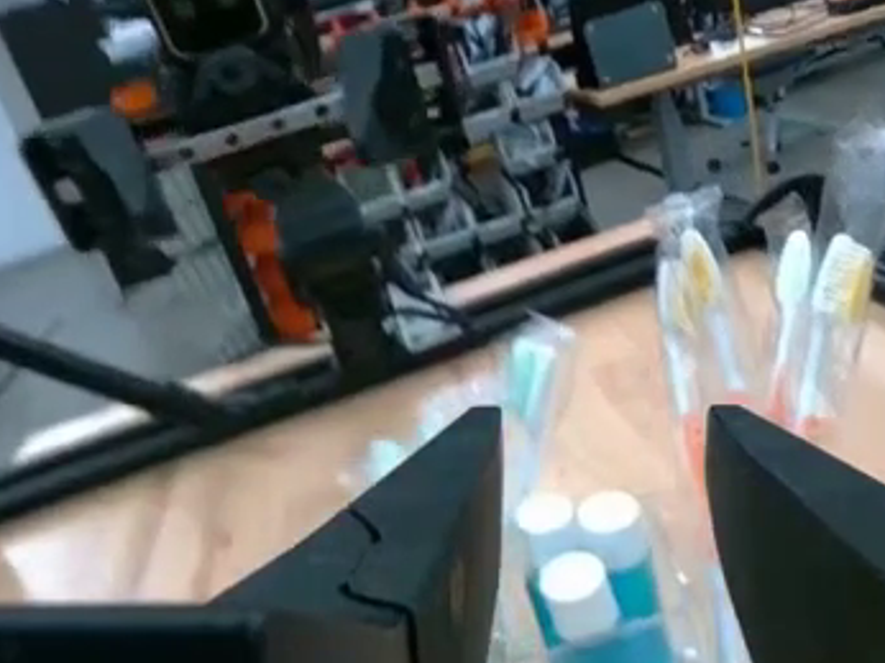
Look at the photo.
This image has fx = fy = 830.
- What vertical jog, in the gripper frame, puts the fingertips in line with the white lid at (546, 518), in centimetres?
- 13.5 centimetres down
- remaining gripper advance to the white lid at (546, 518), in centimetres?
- 17.0 centimetres
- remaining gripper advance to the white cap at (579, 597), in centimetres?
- 12.8 centimetres
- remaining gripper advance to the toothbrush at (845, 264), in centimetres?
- 18.3 centimetres
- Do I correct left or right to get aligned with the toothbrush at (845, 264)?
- right
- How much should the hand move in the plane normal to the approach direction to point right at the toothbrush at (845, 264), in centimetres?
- 10.2 centimetres to the right, 3.7 centimetres down
